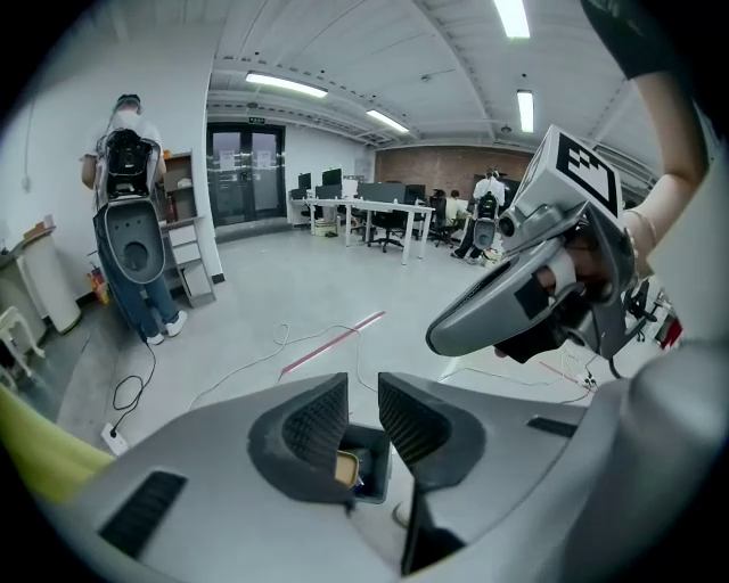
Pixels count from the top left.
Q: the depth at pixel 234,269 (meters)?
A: 1.836 m
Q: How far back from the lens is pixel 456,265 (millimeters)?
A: 2456 mm
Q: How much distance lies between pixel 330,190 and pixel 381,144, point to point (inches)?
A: 141.2 in
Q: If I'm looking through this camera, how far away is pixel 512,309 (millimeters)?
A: 83 mm
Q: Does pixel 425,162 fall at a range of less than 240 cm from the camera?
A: no
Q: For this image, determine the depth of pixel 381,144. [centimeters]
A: 446.2 cm
